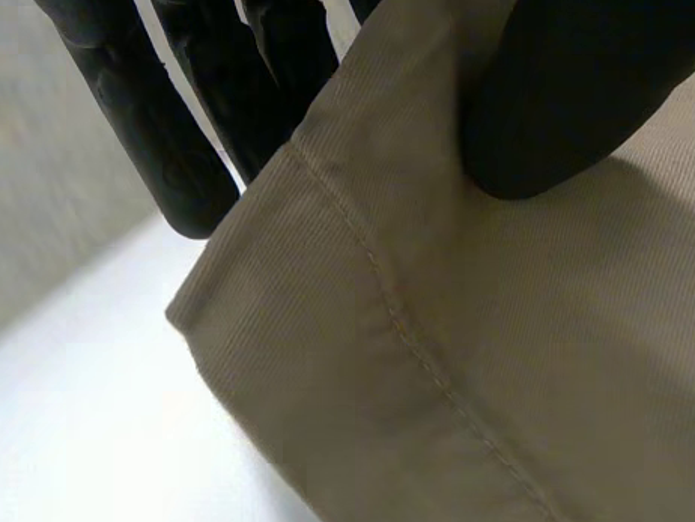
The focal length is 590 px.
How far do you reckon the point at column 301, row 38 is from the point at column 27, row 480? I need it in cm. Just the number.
29.1
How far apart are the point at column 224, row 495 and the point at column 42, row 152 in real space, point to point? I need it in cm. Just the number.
43.2
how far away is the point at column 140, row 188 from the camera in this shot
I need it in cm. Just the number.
58.1
